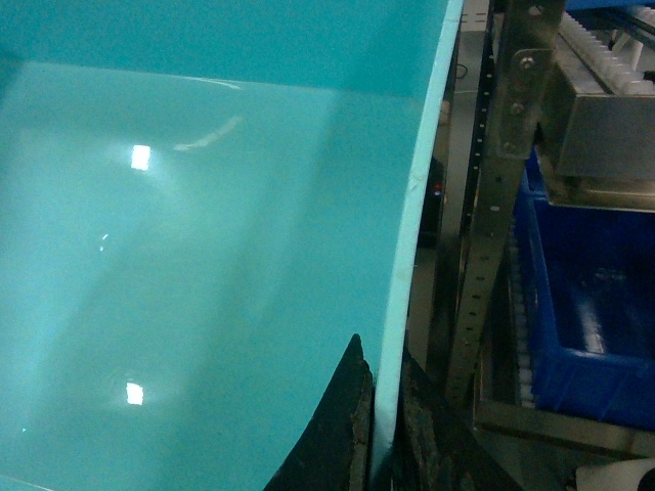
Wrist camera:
Tell me the distance from the viewpoint to the spot at pixel (121, 471).
Options: 723 mm | 173 mm | 1479 mm | 353 mm
=> 173 mm
The spot at pixel (635, 159) is how far from the camera?
Options: 259 mm | 371 mm
=> 371 mm
Which one is more distant from the lens: the spot at pixel (106, 165) or the spot at pixel (392, 472)?
Options: the spot at pixel (106, 165) | the spot at pixel (392, 472)
=> the spot at pixel (106, 165)
Please report the distance between the lens and the spot at pixel (112, 229).
Options: 105 mm | 416 mm | 830 mm | 209 mm
=> 209 mm
What's the as-the-crow-flies distance from the spot at pixel (635, 159) to the spot at pixel (526, 21)?
Options: 99 mm | 63 mm | 158 mm
=> 158 mm
depth from camera for the spot at pixel (606, 151)
Options: 1438 mm | 377 mm | 737 mm
=> 377 mm
